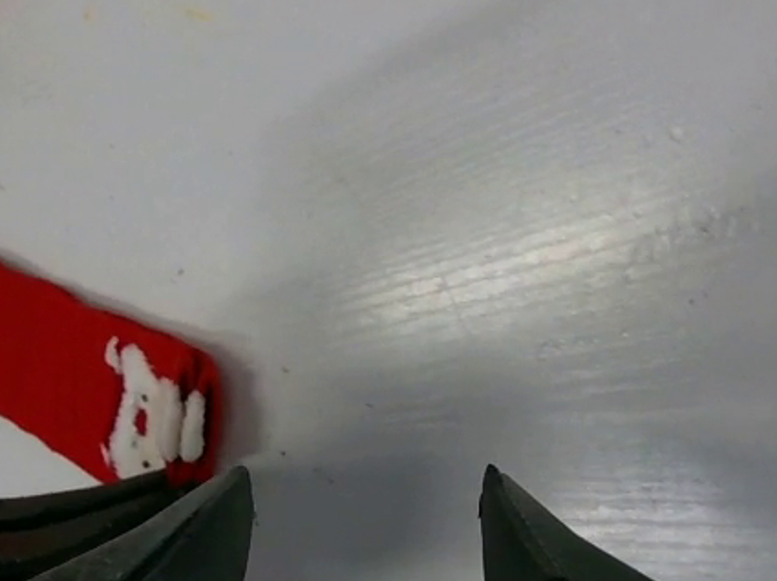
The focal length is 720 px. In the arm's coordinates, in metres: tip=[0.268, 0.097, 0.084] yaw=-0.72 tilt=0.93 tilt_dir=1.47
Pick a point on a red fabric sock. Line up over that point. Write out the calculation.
Red fabric sock: pixel (121, 397)
Going straight down, the gripper lands at: (534, 428)
Offset right in the picture ≈ -0.188 m
Offset up in the picture ≈ -0.008 m (measured in the arm's xy plane; from this camera angle, the point appears above the landing spot)
Picture right, in the arm's axes = (cos(yaw), sin(yaw)) = (cos(-0.72), sin(-0.72)) = (0.752, -0.659)
Picture up, in the arm's axes = (-sin(yaw), cos(yaw)) = (0.659, 0.752)
Move = offset right × picture right + offset up × picture up = -0.188 × (0.752, -0.659) + (-0.008) × (0.659, 0.752) = (-0.147, 0.118) m
Goal = tip + move = (0.268, 0.097) + (-0.147, 0.118) = (0.121, 0.215) m
Length of the move = √((-0.147)² + 0.118²) = 0.189 m
Lined up before the move (within 0.02 m)? 0.189 ≥ 0.02, so no
